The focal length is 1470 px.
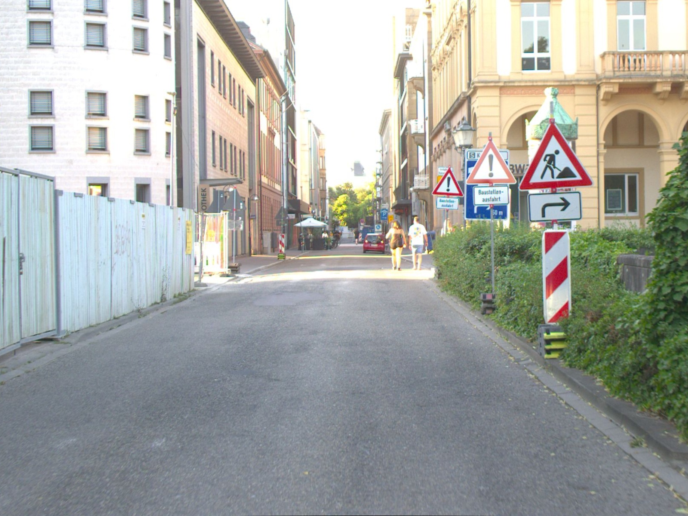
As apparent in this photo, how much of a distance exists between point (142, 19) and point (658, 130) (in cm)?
2346

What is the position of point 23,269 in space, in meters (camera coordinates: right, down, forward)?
(-3.81, 0.13, 17.56)

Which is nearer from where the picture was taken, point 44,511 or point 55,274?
point 44,511

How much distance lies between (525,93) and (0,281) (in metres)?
45.0

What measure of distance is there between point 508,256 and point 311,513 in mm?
18350

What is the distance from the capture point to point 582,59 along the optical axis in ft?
194

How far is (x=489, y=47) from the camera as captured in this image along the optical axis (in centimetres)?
6055

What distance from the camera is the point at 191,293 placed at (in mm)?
32811

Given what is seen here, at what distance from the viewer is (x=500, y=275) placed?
24.9m

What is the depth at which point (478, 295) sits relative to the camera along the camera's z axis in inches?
1120

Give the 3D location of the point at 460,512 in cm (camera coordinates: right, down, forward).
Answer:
(62, 135, 787)

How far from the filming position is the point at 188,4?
2209 inches

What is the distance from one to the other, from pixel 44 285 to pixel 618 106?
43.4 meters

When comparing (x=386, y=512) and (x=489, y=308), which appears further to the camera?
(x=489, y=308)

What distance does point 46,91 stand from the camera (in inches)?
2016

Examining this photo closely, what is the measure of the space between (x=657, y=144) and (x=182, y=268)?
3647 centimetres

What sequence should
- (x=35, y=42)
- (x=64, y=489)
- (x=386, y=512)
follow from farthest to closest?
(x=35, y=42) > (x=64, y=489) > (x=386, y=512)

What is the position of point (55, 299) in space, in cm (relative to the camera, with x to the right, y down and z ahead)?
(-382, 54, 1955)

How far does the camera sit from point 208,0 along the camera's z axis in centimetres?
5979

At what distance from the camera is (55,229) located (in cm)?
1960

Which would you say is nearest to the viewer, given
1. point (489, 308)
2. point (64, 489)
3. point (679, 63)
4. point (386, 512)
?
point (386, 512)

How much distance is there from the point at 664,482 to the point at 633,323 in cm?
362

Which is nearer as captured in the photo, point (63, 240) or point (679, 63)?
point (63, 240)
